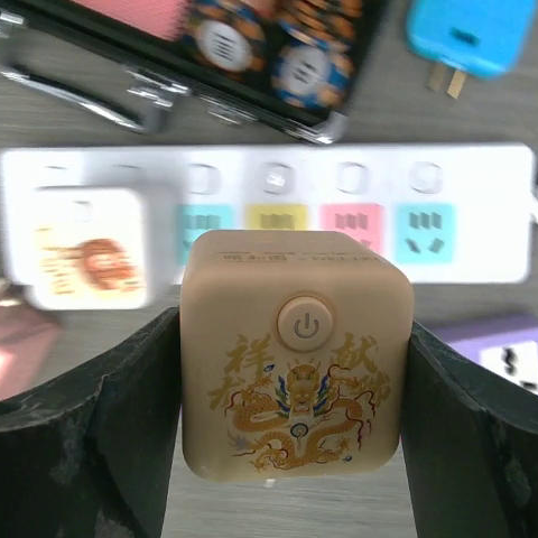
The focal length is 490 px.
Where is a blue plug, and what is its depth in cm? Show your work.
Location: (465, 33)
Edges: (413, 48), (521, 48)
Size in the image = 521 − 413 = 108 px
Physical size ≈ 6.1 cm
Depth = focal length × physical size ÷ size in the image = 490 × 6.1 ÷ 108 = 27.7 cm
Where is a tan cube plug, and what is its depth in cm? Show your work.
Location: (297, 303)
Edges: (182, 355), (406, 355)
Size in the image = 406 − 182 = 224 px
Physical size ≈ 5.4 cm
Depth = focal length × physical size ÷ size in the image = 490 × 5.4 ÷ 224 = 11.8 cm
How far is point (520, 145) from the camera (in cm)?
27.1
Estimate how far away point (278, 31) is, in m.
0.257
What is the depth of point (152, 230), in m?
0.225
